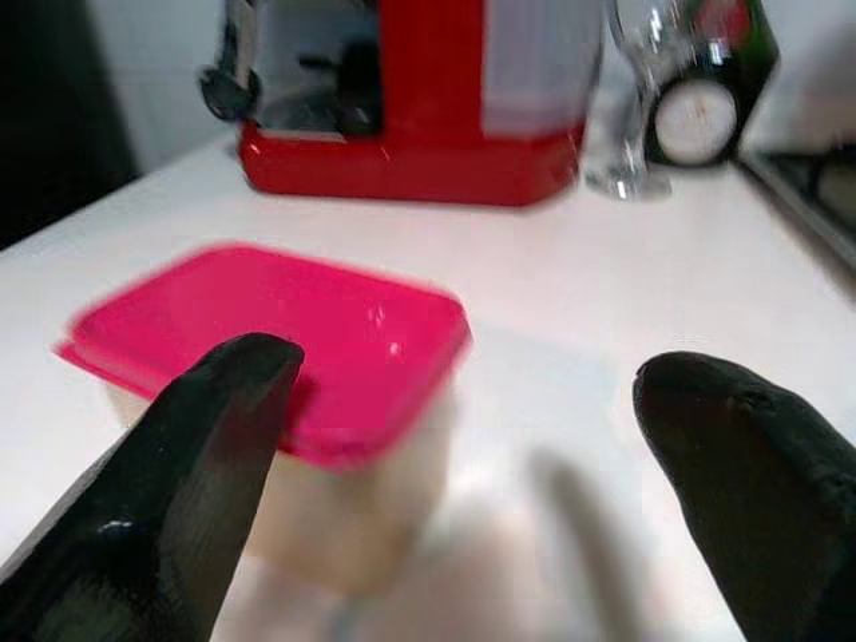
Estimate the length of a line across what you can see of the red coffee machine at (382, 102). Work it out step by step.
Actual size ~ 29.0 cm
Endpoints: (206, 102), (587, 102)
Size in the image = 587 - 206 = 381 px
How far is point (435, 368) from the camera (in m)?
0.132
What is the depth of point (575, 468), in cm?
18.8
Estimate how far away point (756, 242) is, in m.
0.347
